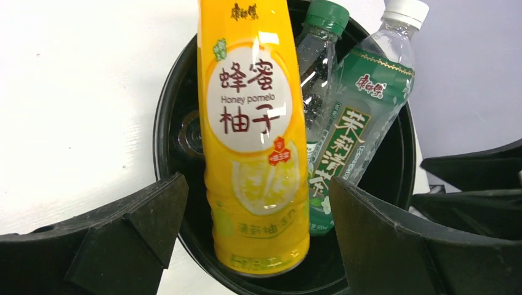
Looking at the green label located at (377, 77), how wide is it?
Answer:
Around 3.1 cm, I'd say.
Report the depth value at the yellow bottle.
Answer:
Approximately 13.4 cm.
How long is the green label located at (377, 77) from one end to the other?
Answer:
About 5.7 cm.
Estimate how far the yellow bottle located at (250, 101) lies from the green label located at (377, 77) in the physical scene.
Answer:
Best guess: 11.9 cm.
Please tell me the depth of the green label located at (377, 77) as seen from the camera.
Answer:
Approximately 20.3 cm.
